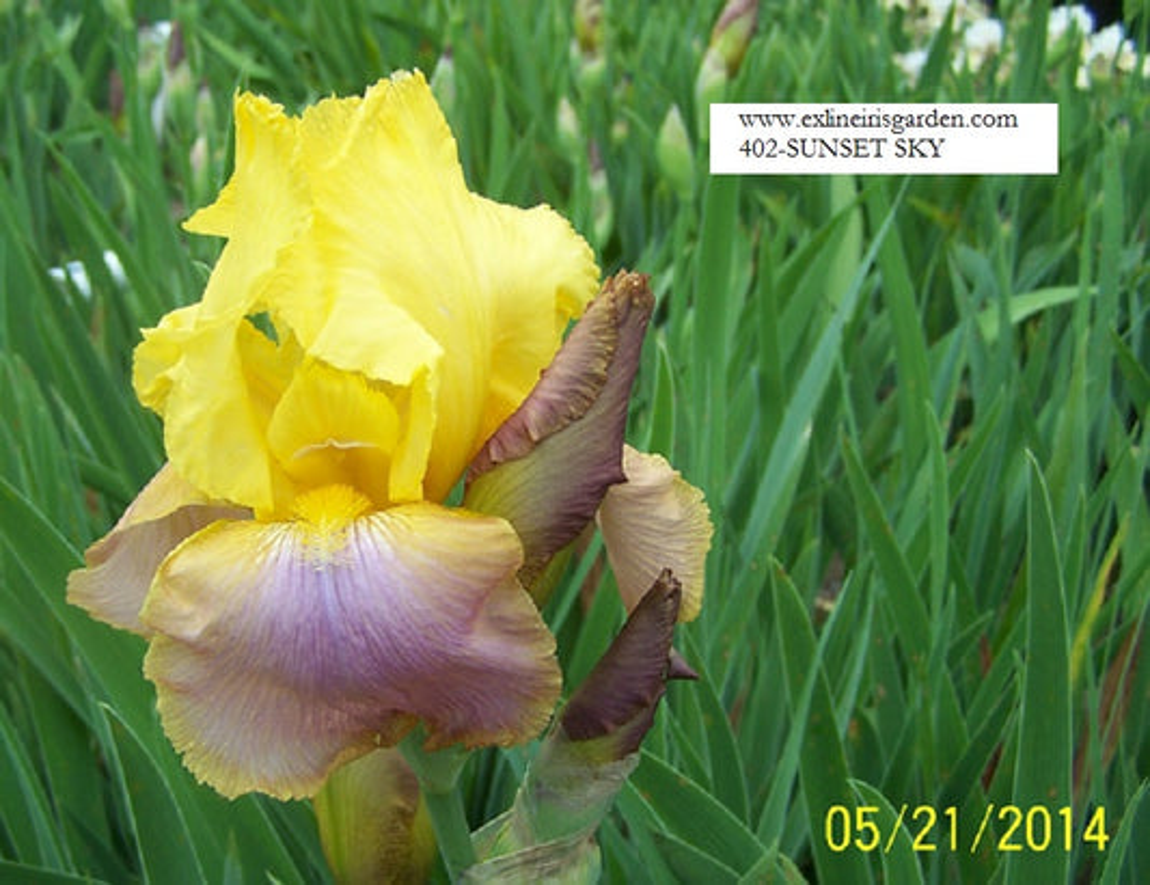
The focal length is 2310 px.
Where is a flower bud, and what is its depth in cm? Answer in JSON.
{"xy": [587, 752], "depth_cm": 47.3}
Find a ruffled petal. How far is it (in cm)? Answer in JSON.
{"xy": [426, 268], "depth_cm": 46.5}
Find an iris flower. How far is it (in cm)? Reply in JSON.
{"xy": [374, 456], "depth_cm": 46.9}
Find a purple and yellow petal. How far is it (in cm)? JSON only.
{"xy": [341, 640], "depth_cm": 42.9}
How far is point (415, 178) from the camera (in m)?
0.470
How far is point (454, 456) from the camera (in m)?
0.472
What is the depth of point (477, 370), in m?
0.471
